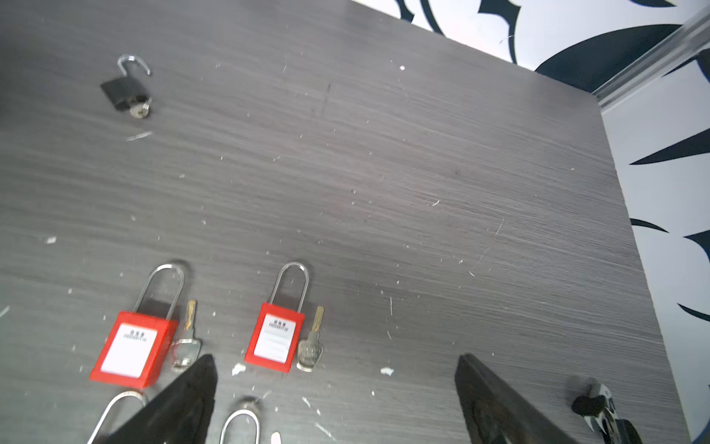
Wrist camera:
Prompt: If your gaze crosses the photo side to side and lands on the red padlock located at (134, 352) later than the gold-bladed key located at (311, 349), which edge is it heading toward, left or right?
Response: left

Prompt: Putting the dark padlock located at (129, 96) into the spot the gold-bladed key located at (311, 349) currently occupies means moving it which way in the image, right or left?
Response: right

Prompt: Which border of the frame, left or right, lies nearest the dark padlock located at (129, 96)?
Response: left

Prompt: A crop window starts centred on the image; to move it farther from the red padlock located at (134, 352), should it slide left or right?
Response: right

